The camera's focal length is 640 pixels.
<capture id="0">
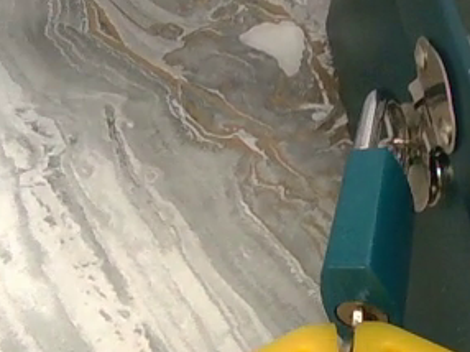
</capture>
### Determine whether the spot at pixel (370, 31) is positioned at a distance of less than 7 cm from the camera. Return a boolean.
false

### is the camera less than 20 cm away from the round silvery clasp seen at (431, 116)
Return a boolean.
true

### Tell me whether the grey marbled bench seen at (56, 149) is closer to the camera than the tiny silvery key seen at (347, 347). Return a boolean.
false

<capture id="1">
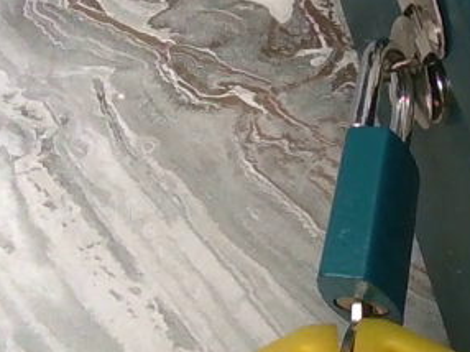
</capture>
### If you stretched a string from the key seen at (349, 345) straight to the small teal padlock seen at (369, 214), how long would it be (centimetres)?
That's roughly 1.8 cm.

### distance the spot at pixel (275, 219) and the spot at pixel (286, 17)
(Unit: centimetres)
The distance is about 6.1 cm.

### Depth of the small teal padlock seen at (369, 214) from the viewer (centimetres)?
9.1 cm.

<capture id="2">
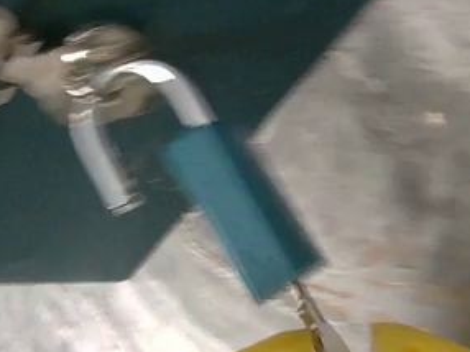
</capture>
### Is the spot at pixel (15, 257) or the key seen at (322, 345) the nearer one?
The key seen at (322, 345) is nearer the lens.

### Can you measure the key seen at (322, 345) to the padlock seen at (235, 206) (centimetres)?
Estimated: 2.3 cm.

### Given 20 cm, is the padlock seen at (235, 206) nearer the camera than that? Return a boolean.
true

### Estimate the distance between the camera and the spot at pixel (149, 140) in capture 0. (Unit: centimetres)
The camera is 17.7 cm from the spot at pixel (149, 140) in capture 0.

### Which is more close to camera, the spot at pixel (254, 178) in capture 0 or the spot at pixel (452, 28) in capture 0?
The spot at pixel (452, 28) in capture 0 is closest.

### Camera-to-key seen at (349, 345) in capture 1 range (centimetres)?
The key seen at (349, 345) in capture 1 sits about 8.4 cm away.

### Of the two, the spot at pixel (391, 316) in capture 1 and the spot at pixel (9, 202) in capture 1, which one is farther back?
Probably the spot at pixel (9, 202) in capture 1.

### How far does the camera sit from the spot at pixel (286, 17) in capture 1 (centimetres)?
Close to 17.8 cm.

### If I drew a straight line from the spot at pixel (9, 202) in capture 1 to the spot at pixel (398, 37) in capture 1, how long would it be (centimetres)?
Around 10.1 cm.

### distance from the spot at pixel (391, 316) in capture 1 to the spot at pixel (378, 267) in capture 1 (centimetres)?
Somewhere around 0.9 cm.

